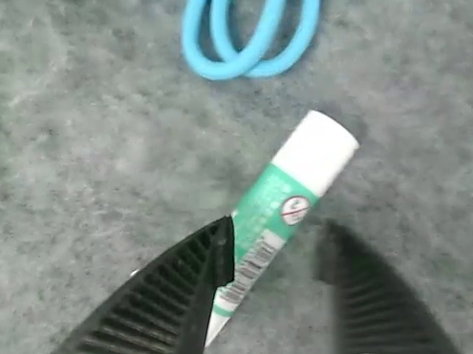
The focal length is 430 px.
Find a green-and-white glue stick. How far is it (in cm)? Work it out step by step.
Location: (317, 150)
Opposite edges: (237, 207), (285, 243)
Span in the image = √((285 - 237)² + (243 - 207)²) = 60 px
Physical span ≈ 1.9 cm
Depth = focal length × physical span / span in the image = 430 × 1.9 / 60 = 13.6 cm
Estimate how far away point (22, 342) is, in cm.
14.3
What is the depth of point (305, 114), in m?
0.15
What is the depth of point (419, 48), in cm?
15.3
